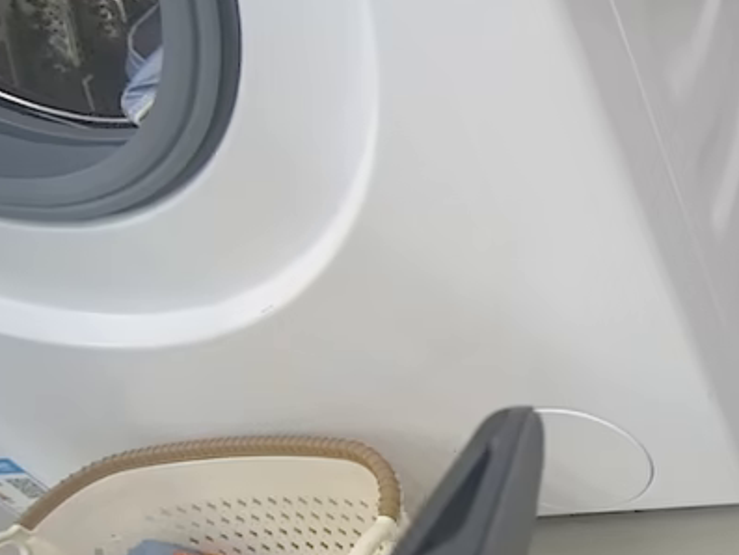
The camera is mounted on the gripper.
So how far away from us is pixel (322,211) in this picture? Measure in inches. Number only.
19.0

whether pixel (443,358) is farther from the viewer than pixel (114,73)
No

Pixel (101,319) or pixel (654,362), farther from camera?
pixel (101,319)

